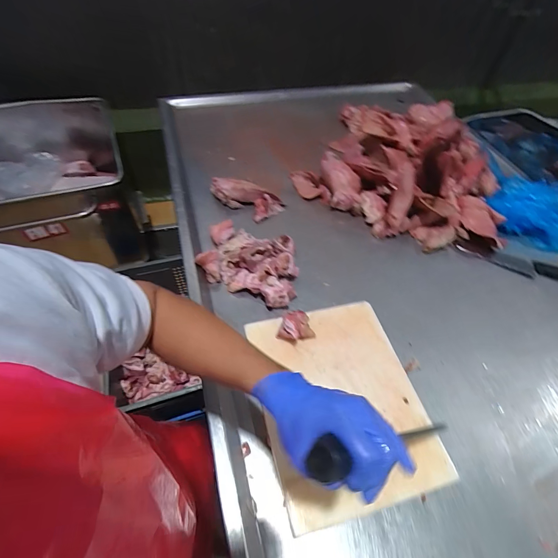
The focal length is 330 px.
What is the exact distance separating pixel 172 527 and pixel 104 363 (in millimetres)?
175

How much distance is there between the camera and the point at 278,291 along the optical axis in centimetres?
73.4

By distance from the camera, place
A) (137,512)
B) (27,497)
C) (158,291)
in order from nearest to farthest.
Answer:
(27,497), (137,512), (158,291)

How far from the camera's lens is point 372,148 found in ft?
3.382

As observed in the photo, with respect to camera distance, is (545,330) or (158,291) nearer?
(158,291)

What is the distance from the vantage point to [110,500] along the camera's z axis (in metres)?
0.225

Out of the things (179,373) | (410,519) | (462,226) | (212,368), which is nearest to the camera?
(212,368)

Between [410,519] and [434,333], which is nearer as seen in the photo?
[410,519]

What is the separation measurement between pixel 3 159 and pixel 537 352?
2.081 metres

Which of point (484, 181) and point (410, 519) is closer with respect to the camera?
point (410, 519)

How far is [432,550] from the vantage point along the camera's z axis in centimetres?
51.4

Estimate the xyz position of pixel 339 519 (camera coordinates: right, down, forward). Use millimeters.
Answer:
(94, 372, 504)

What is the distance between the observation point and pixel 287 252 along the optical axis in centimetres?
80.2

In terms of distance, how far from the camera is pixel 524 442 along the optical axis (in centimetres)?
62.2

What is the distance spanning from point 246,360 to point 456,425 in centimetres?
50.0

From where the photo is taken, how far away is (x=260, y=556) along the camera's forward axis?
48.4 cm

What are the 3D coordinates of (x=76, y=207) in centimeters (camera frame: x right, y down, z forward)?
(-72.7, -25.7, 116.8)

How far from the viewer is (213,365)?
1.209ft

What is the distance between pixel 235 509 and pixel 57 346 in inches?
16.94

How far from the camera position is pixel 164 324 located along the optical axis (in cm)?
38.9

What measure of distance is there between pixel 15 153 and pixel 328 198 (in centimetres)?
147.3

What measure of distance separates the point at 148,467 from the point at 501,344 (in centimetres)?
76.0

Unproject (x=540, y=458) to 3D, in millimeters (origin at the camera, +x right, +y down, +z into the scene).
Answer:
(486, 334, 604)
